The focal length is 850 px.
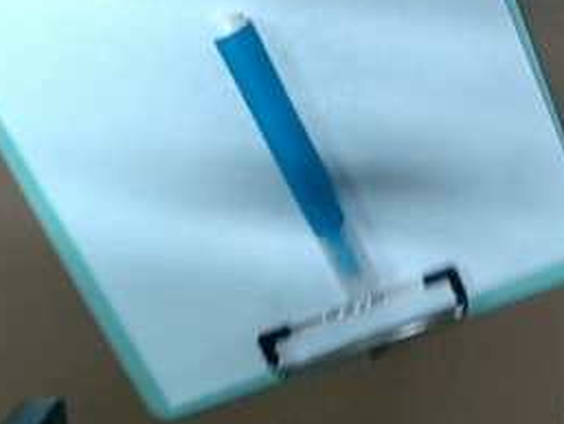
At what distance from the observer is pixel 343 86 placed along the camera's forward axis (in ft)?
1.13

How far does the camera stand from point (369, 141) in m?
0.35

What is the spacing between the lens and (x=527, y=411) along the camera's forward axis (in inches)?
15.82

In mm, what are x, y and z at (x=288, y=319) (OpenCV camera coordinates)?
(4, 48, 392)

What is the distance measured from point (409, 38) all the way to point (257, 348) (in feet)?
0.52

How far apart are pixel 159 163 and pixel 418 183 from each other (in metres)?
0.11

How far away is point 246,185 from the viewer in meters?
0.37

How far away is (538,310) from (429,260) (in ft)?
0.19

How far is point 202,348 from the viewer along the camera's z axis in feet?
1.32

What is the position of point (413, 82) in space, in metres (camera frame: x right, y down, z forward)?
(0.054, -0.053, 0.341)

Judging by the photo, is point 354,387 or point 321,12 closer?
point 321,12

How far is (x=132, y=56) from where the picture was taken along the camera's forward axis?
35.0 cm

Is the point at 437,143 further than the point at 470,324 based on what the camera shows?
No

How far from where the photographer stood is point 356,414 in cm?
41.2

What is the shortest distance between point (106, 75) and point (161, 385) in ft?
0.49

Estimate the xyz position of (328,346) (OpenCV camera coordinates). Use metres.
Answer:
(0.022, 0.059, 0.392)

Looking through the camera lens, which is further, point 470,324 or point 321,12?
point 470,324

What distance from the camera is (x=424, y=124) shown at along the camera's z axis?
348 mm

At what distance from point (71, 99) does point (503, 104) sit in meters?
0.18

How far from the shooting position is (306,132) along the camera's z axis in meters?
0.35

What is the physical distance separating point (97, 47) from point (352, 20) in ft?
0.34
